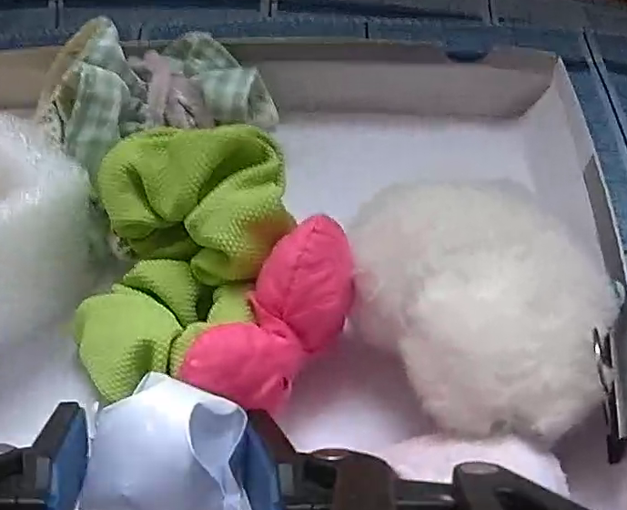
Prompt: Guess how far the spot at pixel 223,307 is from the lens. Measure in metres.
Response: 0.187 metres

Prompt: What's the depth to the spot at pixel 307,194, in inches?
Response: 9.8 inches

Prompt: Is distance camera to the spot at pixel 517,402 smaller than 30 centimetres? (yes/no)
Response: yes

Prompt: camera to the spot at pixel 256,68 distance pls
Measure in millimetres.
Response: 241 millimetres

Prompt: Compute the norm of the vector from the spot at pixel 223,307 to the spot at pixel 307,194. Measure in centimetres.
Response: 7.5 centimetres

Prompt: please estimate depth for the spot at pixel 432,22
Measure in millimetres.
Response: 312 millimetres

